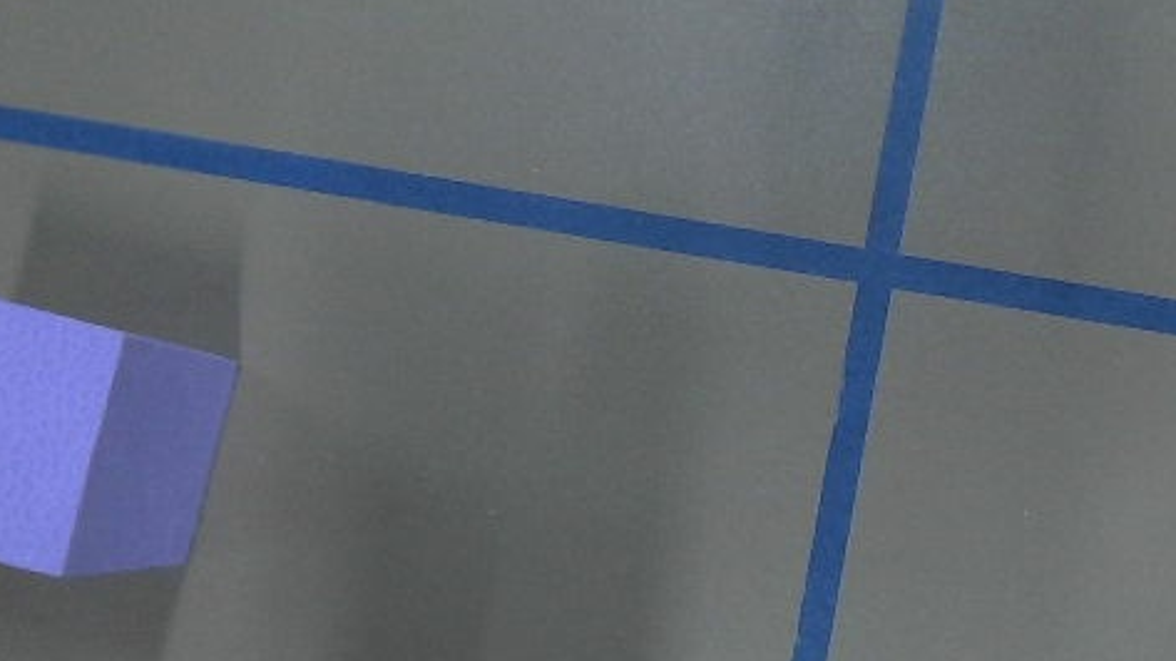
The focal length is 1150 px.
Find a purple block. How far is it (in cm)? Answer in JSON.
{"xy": [85, 426], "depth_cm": 27.2}
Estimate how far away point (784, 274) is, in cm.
33.3
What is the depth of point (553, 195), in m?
0.33
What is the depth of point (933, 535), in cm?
33.1
